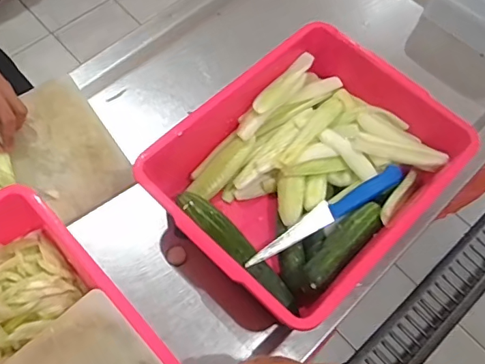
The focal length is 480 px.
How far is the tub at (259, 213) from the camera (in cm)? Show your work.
Endpoints: (392, 65), (211, 261)
True span ≈ 39.5 cm
Span in the image = √((392 − 211)² + (261 − 65)²) = 267 px
Distance = focal length × true span / span in the image = 480 × 39.5 / 267 = 71.0 cm
